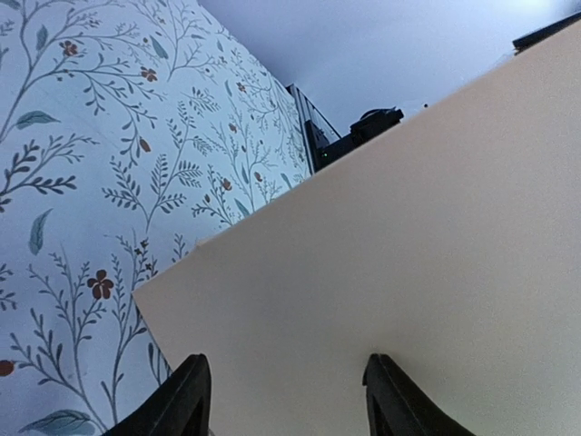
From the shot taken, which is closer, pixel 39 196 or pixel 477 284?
pixel 477 284

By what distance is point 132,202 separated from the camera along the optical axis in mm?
163

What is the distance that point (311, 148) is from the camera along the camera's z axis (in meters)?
0.481

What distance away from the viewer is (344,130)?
711 mm

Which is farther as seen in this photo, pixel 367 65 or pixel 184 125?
pixel 367 65

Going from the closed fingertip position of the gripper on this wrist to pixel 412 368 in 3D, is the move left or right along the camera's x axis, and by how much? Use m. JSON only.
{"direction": "right", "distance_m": 0.040}

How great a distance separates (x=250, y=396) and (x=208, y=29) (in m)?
0.425

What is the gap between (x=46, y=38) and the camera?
0.140 metres

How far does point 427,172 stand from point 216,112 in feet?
0.816

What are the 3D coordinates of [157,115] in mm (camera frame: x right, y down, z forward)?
(-99, -74, 213)

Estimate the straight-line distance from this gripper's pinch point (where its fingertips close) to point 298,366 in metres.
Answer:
0.012

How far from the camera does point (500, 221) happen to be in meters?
0.074

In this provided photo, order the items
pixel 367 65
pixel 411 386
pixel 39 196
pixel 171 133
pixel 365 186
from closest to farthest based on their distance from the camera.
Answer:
pixel 411 386 → pixel 365 186 → pixel 39 196 → pixel 171 133 → pixel 367 65

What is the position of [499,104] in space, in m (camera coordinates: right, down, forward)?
(0.064, -0.033, 0.075)

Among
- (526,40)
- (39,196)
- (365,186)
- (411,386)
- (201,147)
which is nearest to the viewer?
(411,386)

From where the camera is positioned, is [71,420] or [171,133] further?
[171,133]

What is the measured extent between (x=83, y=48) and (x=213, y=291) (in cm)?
19.6

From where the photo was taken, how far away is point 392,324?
8.9cm

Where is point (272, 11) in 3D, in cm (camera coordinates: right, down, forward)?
(-2.6, -35.1, 45.9)

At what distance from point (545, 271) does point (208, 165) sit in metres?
0.228

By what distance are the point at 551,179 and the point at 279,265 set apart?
0.306 feet

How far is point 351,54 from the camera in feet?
1.808

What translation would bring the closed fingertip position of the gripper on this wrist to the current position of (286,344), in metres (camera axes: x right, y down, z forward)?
(-0.001, -0.004, 0.012)

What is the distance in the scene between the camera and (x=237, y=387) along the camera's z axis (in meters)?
0.117

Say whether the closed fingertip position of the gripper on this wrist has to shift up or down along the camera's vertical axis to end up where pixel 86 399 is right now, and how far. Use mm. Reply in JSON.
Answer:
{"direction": "down", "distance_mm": 25}

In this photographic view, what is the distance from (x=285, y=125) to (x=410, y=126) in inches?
14.59

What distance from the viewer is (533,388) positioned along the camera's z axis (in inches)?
2.61
